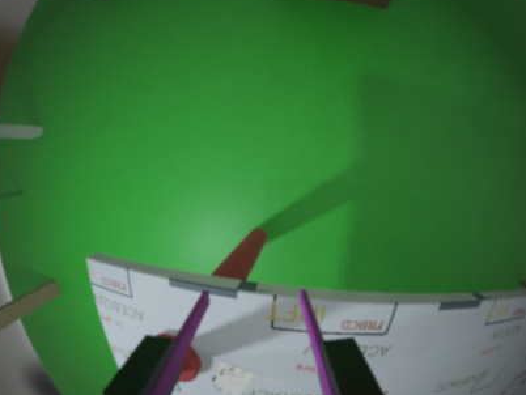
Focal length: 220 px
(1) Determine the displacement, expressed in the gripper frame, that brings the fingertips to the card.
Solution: Left: 1.7 inches, down: 8.0 inches, forward: 4.0 inches
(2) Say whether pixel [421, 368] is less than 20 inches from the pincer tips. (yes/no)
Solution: Yes
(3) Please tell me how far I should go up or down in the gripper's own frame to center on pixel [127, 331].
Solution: Down: 5.9 inches
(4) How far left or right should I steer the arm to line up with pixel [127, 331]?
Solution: Left: 8.8 inches
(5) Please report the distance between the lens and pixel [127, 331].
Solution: Around 11.8 inches
